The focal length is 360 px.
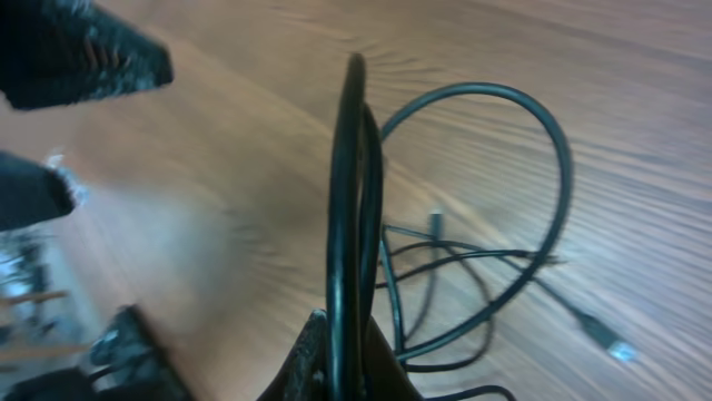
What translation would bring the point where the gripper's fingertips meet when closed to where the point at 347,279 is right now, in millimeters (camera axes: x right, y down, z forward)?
(-1, -21, -31)

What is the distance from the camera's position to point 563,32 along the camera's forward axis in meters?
0.366

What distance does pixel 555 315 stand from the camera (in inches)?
12.13

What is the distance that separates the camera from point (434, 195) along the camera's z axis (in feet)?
1.243

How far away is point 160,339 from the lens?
1.596 feet

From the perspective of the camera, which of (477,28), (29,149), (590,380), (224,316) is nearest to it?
(590,380)

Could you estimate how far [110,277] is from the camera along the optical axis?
0.562 metres

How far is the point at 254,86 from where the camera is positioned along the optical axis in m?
0.533

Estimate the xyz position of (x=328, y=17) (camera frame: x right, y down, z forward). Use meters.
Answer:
(-0.034, -0.255, 0.507)

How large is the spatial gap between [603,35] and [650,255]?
214 millimetres

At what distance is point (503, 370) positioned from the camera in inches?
12.36

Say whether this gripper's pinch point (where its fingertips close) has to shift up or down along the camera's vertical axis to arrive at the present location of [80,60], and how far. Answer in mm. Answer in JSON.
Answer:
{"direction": "up", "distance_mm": 87}

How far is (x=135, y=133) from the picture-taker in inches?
24.77

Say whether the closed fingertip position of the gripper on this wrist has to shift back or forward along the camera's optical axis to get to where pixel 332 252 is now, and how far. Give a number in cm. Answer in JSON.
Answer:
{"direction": "back", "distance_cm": 2.8}

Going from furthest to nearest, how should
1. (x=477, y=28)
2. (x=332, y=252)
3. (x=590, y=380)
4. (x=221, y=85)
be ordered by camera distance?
(x=221, y=85), (x=477, y=28), (x=590, y=380), (x=332, y=252)

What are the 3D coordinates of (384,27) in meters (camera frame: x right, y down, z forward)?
(0.041, -0.220, 0.462)

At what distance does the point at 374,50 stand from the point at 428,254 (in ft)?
0.876

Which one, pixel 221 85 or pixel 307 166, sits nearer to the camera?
pixel 307 166

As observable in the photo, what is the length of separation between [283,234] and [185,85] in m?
0.345

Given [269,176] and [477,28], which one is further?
[269,176]

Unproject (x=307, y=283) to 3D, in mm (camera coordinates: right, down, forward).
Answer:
(-52, 97, 414)

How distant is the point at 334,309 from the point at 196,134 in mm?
565

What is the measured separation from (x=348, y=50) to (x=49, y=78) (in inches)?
15.10

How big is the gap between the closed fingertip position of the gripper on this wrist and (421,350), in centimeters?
28.0

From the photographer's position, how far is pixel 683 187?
29.4 centimetres

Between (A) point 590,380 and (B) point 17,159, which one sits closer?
(B) point 17,159

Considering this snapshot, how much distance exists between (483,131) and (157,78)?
1.039 ft
